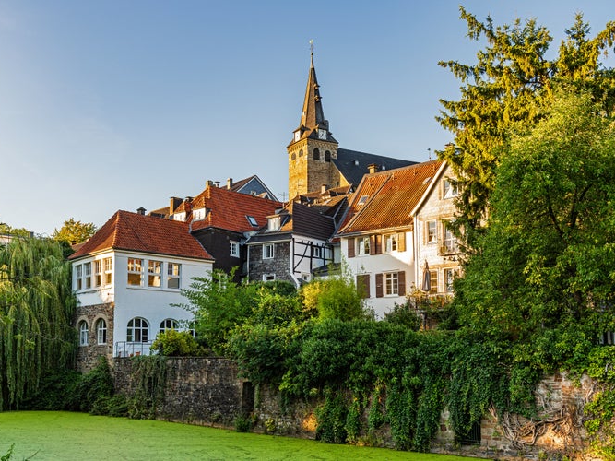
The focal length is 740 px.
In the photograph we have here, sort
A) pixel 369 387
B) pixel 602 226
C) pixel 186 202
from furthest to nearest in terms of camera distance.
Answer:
pixel 186 202, pixel 369 387, pixel 602 226

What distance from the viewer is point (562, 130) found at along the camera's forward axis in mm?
20756

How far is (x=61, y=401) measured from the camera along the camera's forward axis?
34.5m

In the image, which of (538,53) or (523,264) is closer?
(523,264)

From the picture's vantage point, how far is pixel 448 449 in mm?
21279

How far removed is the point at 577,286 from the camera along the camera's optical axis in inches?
769

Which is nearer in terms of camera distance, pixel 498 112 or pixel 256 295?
pixel 498 112

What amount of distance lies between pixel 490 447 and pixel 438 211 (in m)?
17.3

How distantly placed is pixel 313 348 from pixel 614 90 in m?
13.0

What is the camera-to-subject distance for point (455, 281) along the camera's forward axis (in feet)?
80.8

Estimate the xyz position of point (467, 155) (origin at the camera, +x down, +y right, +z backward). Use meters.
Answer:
(-2.61, 5.58, -25.70)

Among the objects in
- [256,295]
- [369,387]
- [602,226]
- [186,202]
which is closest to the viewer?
[602,226]

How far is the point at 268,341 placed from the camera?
26425mm

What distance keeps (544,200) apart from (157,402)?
19035 millimetres

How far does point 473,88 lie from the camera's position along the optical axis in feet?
85.8

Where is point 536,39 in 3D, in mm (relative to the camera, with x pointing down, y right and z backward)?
(-6634, 7929, -25606)

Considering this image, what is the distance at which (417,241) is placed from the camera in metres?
37.2

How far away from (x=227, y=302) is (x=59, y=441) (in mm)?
10866

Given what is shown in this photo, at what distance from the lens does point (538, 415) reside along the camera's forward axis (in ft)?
64.7

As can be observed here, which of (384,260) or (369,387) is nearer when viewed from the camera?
(369,387)

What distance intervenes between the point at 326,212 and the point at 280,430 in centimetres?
2630

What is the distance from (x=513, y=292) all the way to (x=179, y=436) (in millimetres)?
12428

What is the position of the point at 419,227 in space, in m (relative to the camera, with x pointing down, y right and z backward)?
(-0.16, 5.65, -37.15)
